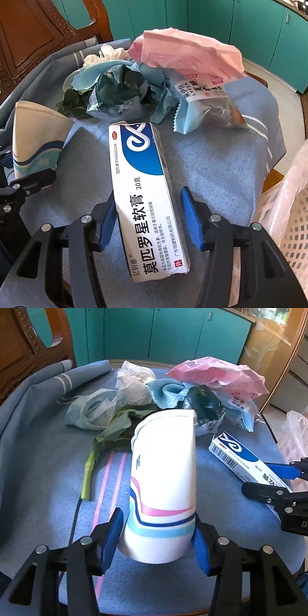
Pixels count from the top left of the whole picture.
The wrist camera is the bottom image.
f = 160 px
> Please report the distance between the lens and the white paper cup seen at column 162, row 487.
92 mm or so.
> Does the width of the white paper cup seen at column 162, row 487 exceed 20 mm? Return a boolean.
True
